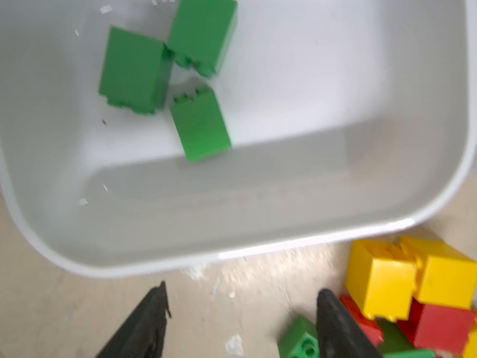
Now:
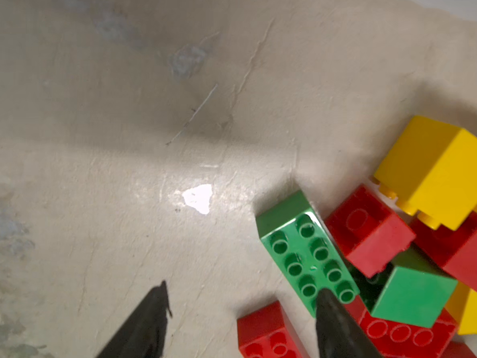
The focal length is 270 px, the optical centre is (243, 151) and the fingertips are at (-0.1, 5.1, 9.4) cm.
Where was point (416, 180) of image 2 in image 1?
[363, 296]
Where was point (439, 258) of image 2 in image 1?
[410, 336]
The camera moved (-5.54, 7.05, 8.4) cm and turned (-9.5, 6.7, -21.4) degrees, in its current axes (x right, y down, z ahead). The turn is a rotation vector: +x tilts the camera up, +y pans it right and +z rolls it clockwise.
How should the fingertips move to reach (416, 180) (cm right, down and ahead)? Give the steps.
Same point in image 1: (363, 296)
Lens distortion: small
With the camera's turn undone = (363, 296) rotated by (9.5, -6.7, 21.4) degrees = (274, 264)
Shift in x = 274 - 416 = -142 px
Pixels from centre = 274 - 243 = 31 px
Depth = (focal length * move right - pixels from centre * move ahead) / shift = (270 * (-5.54) - 31 * 8.4) / (-142) = (-1495.8 - 260.4) / (-142) = -1756.2 / (-142) = 12.4 cm
Right of the camera = (x - centre x) * depth / focal length = (416 - 243) * 12.4 / 270 = 7.9 cm
Down from the camera = (y - centre y) * depth / focal length = (180 - 151) * 12.4 / 270 = 1.3 cm
Offset = (right, down, depth) - fingertips = (7.9, 1.3, 12.4) - (-0.1, 5.1, 9.4) = (8.0, -3.8, 3.0) cm
Between the fingers? no
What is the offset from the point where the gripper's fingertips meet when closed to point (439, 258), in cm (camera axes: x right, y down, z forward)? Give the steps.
Same point in image 1: (410, 336)
Lens distortion: small
With the camera's turn undone = (410, 336) rotated by (9.5, -6.7, 21.4) degrees = (297, 305)
Shift in x = 297 - 439 = -142 px
Pixels from centre = 297 - 243 = 54 px
Depth = (focal length * move right - pixels from centre * move ahead) / shift = (270 * (-5.54) - 54 * 8.4) / (-142) = (-1495.8 - 453.6) / (-142) = -1949.4 / (-142) = 13.7 cm
Right of the camera ~ 10.1 cm
Down from the camera ~ 5.1 cm
Offset = (right, down, depth) - fingertips = (10.1, 5.1, 13.7) - (-0.1, 5.1, 9.4) = (10.2, 0.0, 4.3) cm
Between the fingers? no
